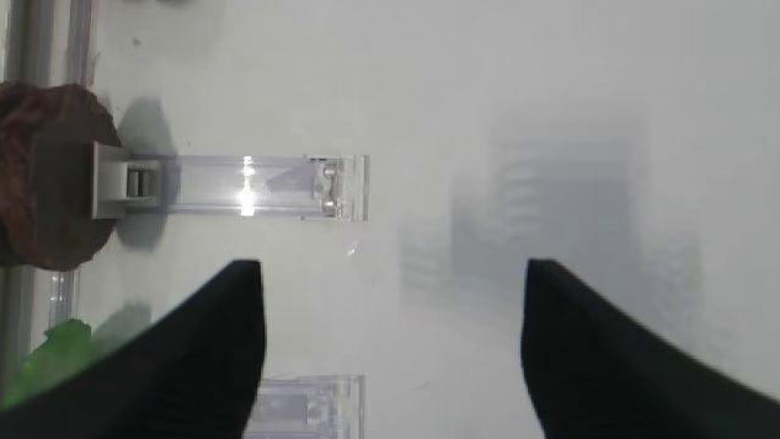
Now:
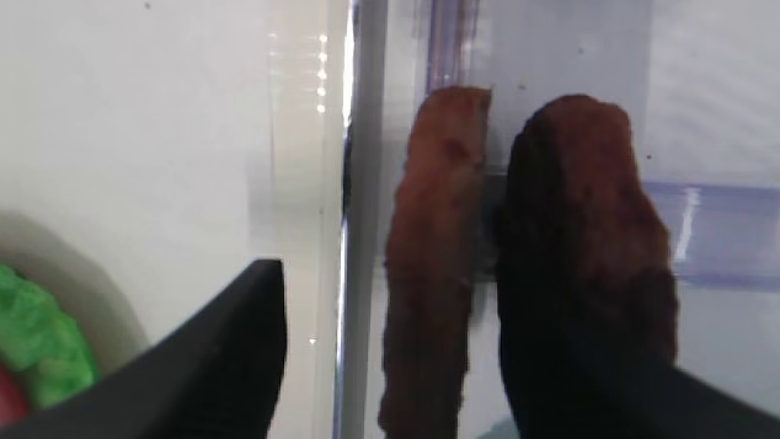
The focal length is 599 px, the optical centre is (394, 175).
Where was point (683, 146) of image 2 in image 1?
[207, 137]
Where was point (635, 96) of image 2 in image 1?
[179, 111]
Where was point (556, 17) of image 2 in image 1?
[134, 73]
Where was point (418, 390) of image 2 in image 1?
out of view
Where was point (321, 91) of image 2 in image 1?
hidden
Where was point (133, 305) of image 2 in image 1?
out of view
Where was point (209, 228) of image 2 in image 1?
out of view
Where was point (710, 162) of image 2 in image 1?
[223, 145]
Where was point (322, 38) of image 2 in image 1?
hidden
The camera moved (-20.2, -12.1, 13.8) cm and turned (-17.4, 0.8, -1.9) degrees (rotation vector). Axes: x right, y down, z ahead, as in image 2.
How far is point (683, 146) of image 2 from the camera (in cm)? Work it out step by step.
Same point in image 1: (207, 137)
Lens distortion: small
Corrected for the turn = (207, 137) rotated by (17.4, -0.8, 1.9) degrees = (189, -63)
Parallax in x = 189 − 683 = -494 px
Pixels from centre = 189 − 394 = -205 px
Depth = (focal length × move right − pixels from centre × move ahead) ÷ parallax = (599 × (-20.2) − (-205) × 13.8) ÷ (-494) = (-12099.8 − (-2829)) ÷ (-494) = -9270.8 ÷ (-494) = 18.8 cm
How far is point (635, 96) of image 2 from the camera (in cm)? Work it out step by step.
Same point in image 1: (179, 111)
Lens distortion: small
Corrected for the turn = (179, 111) rotated by (17.4, -0.8, 1.9) degrees = (156, -95)
Parallax in x = 156 − 635 = -479 px
Pixels from centre = 156 − 394 = -238 px
Depth = (focal length × move right − pixels from centre × move ahead) ÷ parallax = (599 × (-20.2) − (-238) × 13.8) ÷ (-479) = (-12099.8 − (-3284.4)) ÷ (-479) = -8815.4 ÷ (-479) = 18.4 cm
